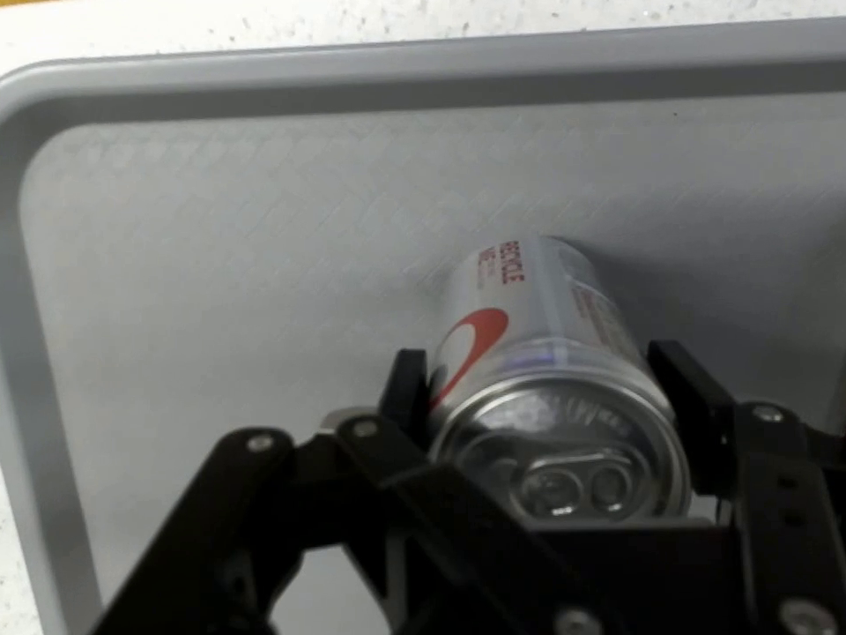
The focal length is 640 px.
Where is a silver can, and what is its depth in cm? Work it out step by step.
Position in the image: (550, 422)
Edge pixels: (432, 378), (652, 378)
Apparent size = 652 - 432 = 220 px
True size ≈ 4.8 cm
Distance = focal length * true size / apparent size = 640 * 4.8 / 220 = 14.0 cm
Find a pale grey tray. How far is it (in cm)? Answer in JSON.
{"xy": [218, 210], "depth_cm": 23.4}
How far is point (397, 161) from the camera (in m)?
0.223
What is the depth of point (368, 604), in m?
0.278
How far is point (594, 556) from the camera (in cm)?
8.8
